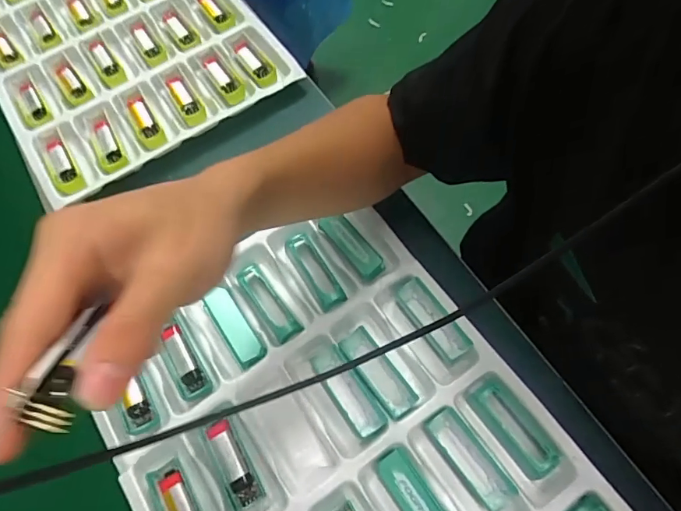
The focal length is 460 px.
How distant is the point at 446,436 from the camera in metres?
0.390

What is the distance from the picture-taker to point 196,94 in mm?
538

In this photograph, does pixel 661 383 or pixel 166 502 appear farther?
pixel 166 502

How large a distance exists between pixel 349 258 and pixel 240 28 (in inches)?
13.47

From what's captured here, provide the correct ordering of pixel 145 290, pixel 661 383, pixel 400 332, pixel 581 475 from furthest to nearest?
pixel 400 332, pixel 581 475, pixel 661 383, pixel 145 290

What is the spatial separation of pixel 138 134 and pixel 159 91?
0.066m

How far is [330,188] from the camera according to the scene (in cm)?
33.3

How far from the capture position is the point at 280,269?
1.474ft

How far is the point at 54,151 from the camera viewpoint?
510 millimetres

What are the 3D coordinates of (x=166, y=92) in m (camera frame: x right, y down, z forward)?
(-0.206, -0.193, 0.546)

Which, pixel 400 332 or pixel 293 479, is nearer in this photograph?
pixel 293 479

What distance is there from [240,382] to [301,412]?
6.0 centimetres

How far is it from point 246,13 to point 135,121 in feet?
0.659

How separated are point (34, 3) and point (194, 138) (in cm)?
32.1

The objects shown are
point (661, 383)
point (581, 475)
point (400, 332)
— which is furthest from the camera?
point (400, 332)

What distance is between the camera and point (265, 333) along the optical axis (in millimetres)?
423

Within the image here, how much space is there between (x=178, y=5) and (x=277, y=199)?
45.4 cm

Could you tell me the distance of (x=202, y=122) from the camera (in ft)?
1.722

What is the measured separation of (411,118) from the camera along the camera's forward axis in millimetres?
350

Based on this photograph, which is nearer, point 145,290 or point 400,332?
point 145,290

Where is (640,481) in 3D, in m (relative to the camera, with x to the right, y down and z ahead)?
(0.241, 0.182, 0.371)

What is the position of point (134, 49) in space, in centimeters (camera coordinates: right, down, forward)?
(-25.2, -25.2, 56.2)

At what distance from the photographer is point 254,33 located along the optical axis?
560mm
